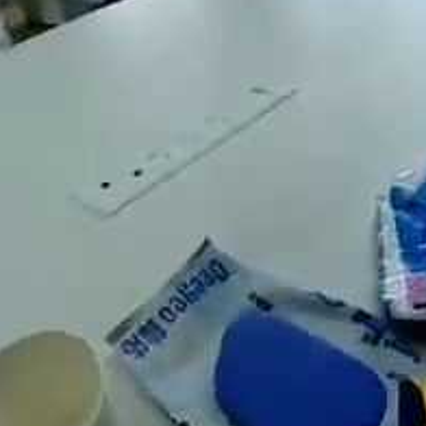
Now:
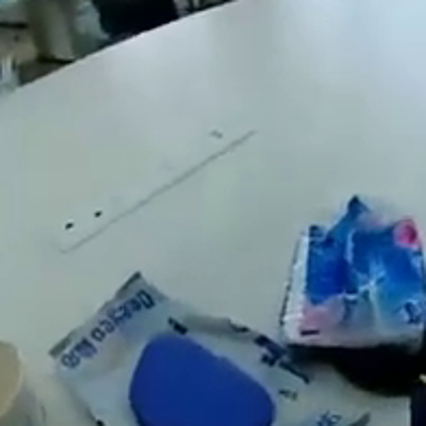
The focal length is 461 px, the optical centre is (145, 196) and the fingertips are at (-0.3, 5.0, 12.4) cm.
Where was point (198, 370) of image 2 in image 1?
[295, 354]
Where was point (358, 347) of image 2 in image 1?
out of view
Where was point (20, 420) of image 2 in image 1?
out of view
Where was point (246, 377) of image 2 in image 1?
[351, 359]
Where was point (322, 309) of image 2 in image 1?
out of view
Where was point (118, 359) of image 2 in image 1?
[194, 345]
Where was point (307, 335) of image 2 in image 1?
[422, 308]
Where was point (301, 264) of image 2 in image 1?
[388, 229]
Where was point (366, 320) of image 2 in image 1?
out of view
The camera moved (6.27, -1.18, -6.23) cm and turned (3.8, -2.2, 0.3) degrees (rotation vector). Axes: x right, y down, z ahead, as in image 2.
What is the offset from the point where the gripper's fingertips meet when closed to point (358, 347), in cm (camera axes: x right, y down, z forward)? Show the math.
In image 1: out of view, so can't triangulate
Depth: about 26.8 cm
Right of the camera: about 14.0 cm
Down from the camera: about 9.9 cm
Offset = (right, down, depth) - fingertips = (14.0, 9.9, 26.8) - (-0.3, 5.0, 12.4) = (14.3, 4.9, 14.4) cm
If I closed now, would that point be between the fingertips? no
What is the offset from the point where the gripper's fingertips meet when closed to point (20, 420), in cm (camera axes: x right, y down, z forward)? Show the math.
In image 1: out of view, so can't triangulate
Depth: about 24.3 cm
Right of the camera: about -7.4 cm
Down from the camera: about 13.3 cm
Offset = (right, down, depth) - fingertips = (-7.4, 13.3, 24.3) - (-0.3, 5.0, 12.4) = (-7.1, 8.3, 11.9) cm
If I closed now, would that point be between the fingertips? no
